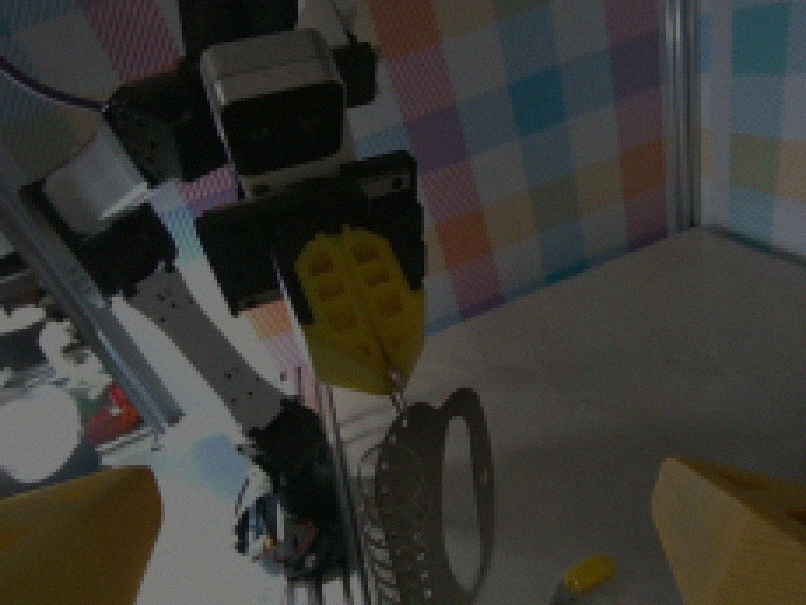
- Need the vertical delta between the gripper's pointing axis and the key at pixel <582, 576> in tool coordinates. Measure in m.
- 0.341 m down.
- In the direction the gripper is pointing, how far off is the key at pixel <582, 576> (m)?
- 0.220 m.
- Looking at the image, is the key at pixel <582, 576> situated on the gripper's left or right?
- Right.
